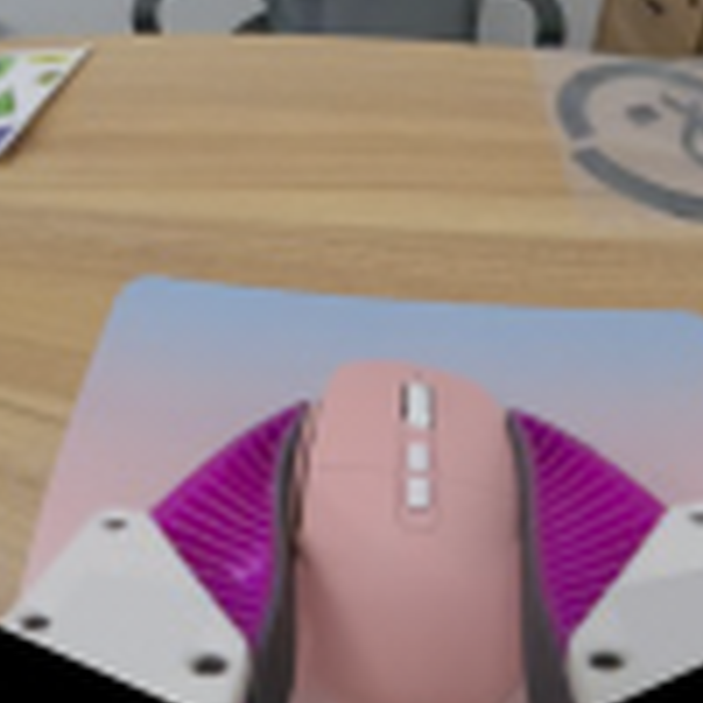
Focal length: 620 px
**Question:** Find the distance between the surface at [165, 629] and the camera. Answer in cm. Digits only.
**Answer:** 8.0

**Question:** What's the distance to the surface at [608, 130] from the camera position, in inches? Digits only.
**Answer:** 13.0

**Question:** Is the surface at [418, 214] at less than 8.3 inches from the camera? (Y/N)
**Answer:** N.

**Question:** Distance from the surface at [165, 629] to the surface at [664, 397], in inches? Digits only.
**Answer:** 8.3

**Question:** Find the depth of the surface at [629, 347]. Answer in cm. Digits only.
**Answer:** 24.2

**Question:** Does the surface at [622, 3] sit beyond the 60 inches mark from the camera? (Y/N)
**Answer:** N.

